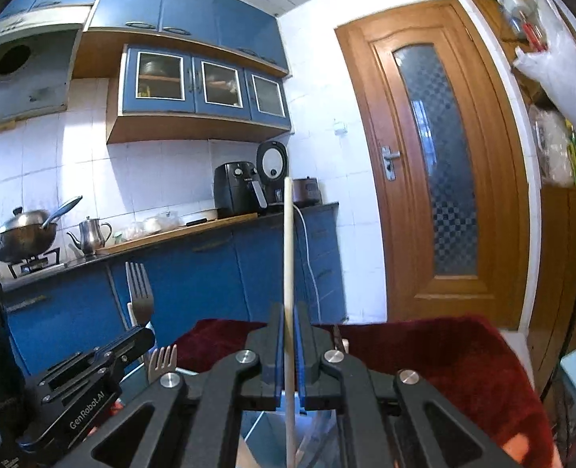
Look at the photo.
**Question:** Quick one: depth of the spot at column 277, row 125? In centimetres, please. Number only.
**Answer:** 142

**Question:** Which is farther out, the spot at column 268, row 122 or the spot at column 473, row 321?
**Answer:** spot at column 268, row 122

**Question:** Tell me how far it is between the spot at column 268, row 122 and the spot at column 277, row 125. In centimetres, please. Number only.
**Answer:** 8

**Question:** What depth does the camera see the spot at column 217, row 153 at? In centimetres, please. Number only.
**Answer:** 143

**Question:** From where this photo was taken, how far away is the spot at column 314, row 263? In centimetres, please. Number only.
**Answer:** 128

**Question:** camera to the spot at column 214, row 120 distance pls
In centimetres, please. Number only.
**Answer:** 110

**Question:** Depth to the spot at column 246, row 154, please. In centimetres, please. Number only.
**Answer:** 160

